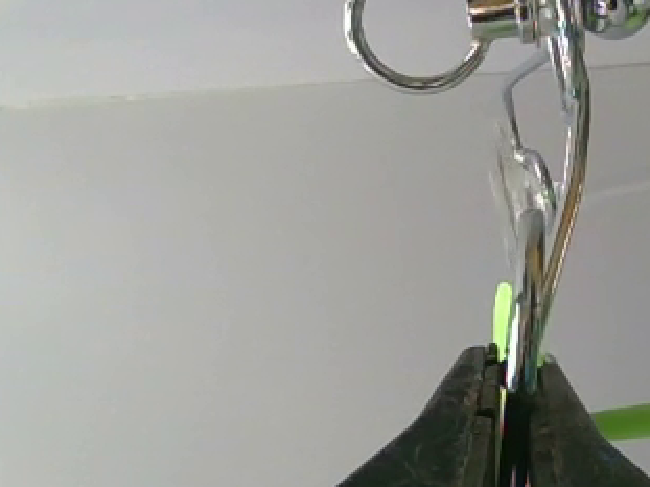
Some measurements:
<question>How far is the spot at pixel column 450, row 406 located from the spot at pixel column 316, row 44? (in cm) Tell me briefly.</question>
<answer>55.0 centimetres or so.</answer>
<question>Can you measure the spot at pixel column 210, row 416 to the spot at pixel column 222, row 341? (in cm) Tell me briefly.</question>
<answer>Somewhere around 4.9 centimetres.</answer>
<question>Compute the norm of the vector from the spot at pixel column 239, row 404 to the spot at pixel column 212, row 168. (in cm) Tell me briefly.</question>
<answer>That's roughly 17.9 centimetres.</answer>
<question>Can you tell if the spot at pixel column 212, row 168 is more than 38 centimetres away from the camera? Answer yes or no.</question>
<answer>yes</answer>
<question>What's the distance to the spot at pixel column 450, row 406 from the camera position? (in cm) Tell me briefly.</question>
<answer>The spot at pixel column 450, row 406 sits about 11.5 centimetres away.</answer>
